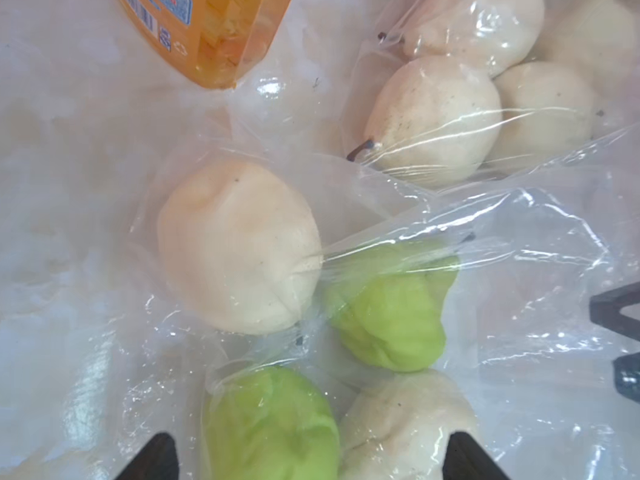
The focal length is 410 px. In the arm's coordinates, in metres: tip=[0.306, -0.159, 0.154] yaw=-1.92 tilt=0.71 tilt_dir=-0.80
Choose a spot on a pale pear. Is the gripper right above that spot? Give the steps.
Pale pear: pixel (400, 443)
Spot straight below the gripper: (239, 373)
Gap right in the picture ~ 0.073 m
Gap up in the picture ~ -0.032 m
Picture right, in the arm's axes = (cos(yaw), sin(yaw)) = (cos(-1.92), sin(-1.92)) = (-0.342, -0.940)
Picture up, in the arm's axes = (-sin(yaw), cos(yaw)) = (0.940, -0.342)
Move = gap right * picture right + gap up * picture up = 0.073 * (-0.342, -0.940) + (-0.032) * (0.940, -0.342) = (-0.055, -0.058) m
Goal = tip + move = (0.306, -0.159) + (-0.055, -0.058) = (0.251, -0.217) m
Distance to move = sqrt((-0.055)**2 + (-0.058)**2) = 0.080 m
Lined up (within 0.02 m)? 0.080 >= 0.02, so no
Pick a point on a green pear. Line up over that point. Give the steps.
Green pear: pixel (272, 456)
Spot straight below the gripper: (239, 373)
Gap right in the picture ~ 0.012 m
Gap up in the picture ~ -0.029 m
Picture right, in the arm's axes = (cos(yaw), sin(yaw)) = (cos(-1.92), sin(-1.92)) = (-0.342, -0.940)
Picture up, in the arm's axes = (-sin(yaw), cos(yaw)) = (0.940, -0.342)
Move = gap right * picture right + gap up * picture up = 0.012 * (-0.342, -0.940) + (-0.029) * (0.940, -0.342) = (-0.031, -0.001) m
Goal = tip + move = (0.306, -0.159) + (-0.031, -0.001) = (0.275, -0.160) m
Distance to move = sqrt((-0.031)**2 + (-0.001)**2) = 0.031 m
Lined up before the move (within 0.02 m)? 0.031 >= 0.02, so no
